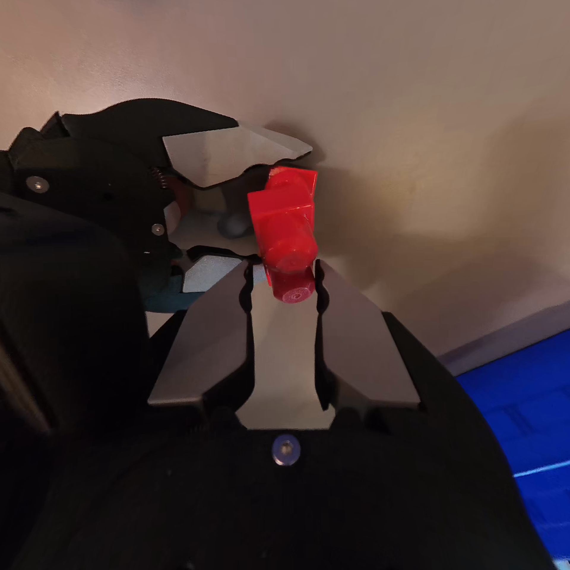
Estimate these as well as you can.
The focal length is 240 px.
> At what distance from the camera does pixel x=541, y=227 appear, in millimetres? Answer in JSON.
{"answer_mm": 195}
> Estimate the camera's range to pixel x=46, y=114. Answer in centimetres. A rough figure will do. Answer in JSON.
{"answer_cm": 18}
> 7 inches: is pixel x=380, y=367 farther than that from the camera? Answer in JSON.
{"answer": false}
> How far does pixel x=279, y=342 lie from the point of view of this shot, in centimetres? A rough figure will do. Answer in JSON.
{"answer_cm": 27}
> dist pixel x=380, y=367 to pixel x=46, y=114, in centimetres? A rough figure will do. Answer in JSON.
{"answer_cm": 28}
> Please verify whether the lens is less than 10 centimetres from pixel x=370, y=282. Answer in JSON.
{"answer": false}
